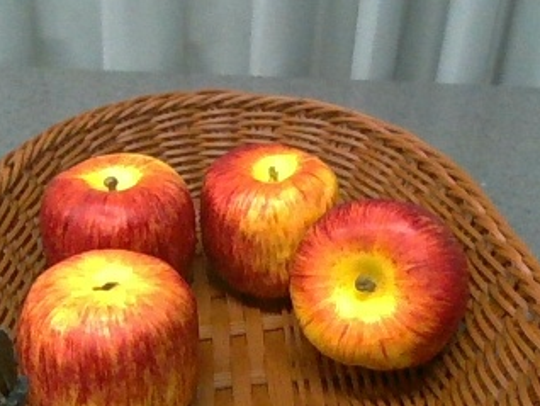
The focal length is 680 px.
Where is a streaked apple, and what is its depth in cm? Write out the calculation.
Pixel: (381, 272)
Opposite edges: (291, 284), (467, 284)
Span in pixels = 467 - 291 = 176 px
Actual span ≈ 6.8 cm
Distance = focal length · actual span / span in pixels = 680 · 6.8 / 176 = 26.3 cm
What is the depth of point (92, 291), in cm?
24.1
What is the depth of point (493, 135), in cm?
55.2
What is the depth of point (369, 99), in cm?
61.5
